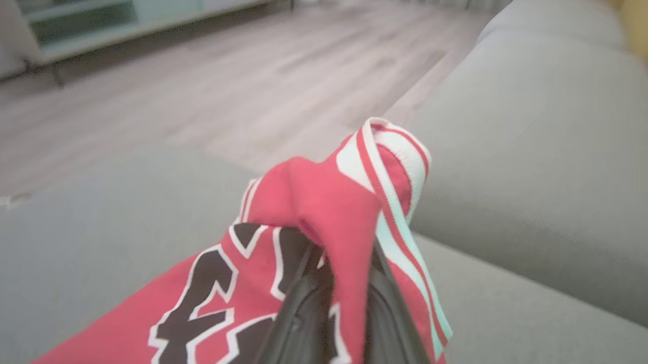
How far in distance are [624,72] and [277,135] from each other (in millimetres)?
1146

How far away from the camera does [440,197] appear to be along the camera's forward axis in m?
0.51

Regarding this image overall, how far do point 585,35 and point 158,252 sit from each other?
161.4 centimetres

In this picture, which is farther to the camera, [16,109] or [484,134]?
[16,109]

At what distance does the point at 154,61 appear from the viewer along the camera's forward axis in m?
1.95

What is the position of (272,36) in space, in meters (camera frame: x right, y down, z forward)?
(-0.365, -1.046, 2.343)

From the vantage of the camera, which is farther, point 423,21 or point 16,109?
point 423,21

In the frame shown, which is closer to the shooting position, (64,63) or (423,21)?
(64,63)

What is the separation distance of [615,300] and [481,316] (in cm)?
29.1

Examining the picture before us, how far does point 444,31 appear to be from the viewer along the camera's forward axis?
98.29 inches

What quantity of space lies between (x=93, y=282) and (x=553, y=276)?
1.948 ft

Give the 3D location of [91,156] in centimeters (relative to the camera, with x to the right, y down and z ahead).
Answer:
(-84.7, -9.3, 118.6)

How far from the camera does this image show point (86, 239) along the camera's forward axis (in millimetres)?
379

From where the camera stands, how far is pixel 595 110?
652 mm

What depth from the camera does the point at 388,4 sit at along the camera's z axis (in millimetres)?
3218

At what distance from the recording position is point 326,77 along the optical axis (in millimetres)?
1741

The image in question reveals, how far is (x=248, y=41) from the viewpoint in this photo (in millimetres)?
2241

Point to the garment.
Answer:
(322, 214)
